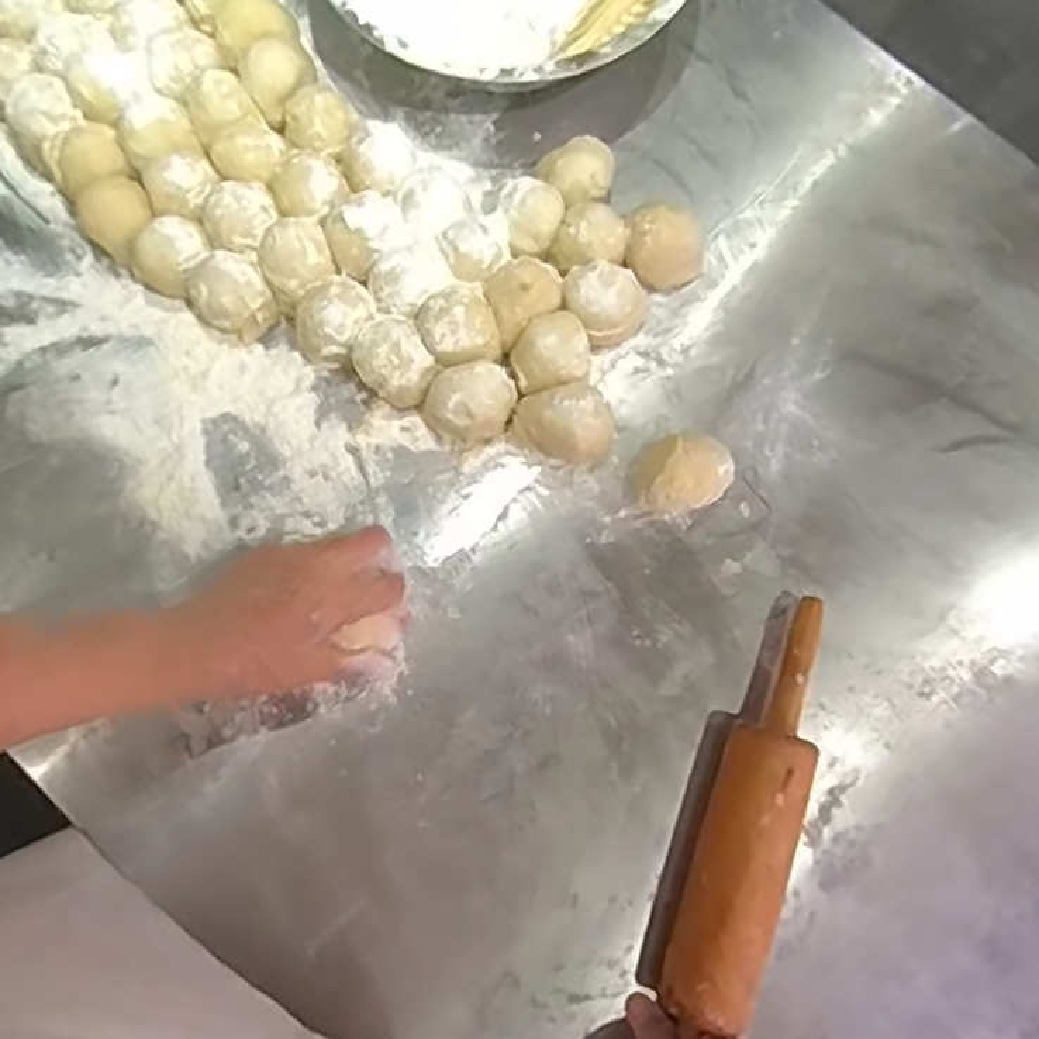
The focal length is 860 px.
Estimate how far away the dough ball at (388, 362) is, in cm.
57.6
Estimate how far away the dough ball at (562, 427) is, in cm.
56.6
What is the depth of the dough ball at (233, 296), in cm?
58.5
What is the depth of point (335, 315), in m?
0.558
